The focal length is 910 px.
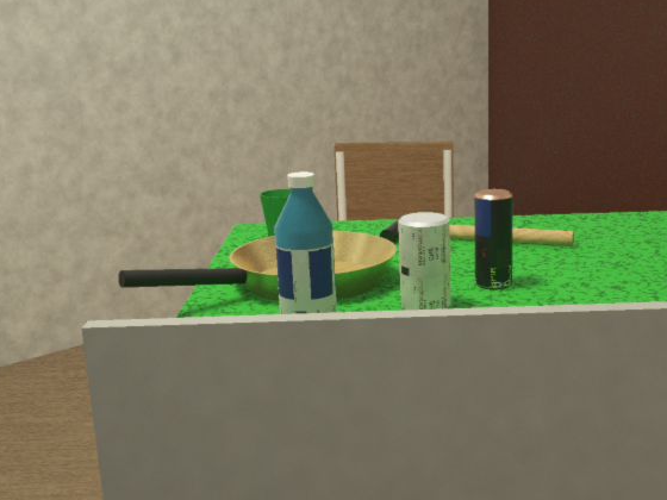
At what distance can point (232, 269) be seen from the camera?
1.252 m

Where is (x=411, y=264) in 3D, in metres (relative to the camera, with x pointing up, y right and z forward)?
(-0.019, 0.099, 1.160)

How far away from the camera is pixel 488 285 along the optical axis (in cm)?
125.6

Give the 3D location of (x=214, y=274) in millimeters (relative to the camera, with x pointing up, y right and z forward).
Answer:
(-32, -157, 1232)

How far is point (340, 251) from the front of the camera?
142.4 cm

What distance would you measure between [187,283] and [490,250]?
1.337ft

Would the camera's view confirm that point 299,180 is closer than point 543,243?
Yes

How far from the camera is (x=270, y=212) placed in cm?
156.8

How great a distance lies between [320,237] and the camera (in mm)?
1054

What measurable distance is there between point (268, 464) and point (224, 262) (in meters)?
0.588

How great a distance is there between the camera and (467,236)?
1503mm

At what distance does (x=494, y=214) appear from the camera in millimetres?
1227

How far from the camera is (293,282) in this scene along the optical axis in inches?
41.91

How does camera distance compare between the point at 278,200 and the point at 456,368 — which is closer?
the point at 456,368

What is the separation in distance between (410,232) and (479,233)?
142 mm

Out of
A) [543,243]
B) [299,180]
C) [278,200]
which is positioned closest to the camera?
[299,180]

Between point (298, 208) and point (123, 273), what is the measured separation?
259 mm
